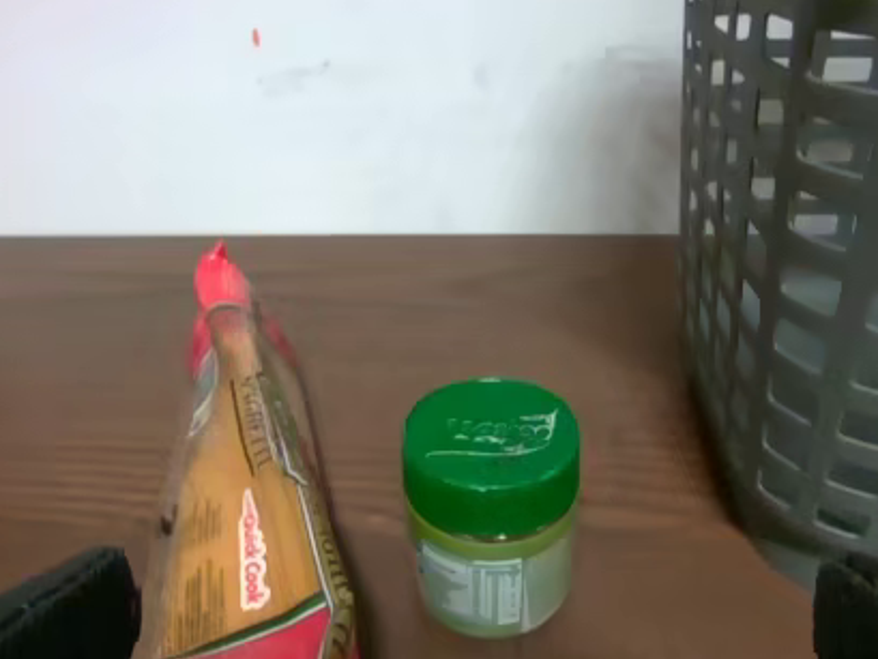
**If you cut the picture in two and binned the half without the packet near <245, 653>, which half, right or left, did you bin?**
right

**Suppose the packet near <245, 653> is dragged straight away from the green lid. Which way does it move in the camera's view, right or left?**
left

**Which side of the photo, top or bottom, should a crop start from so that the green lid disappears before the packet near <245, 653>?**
top

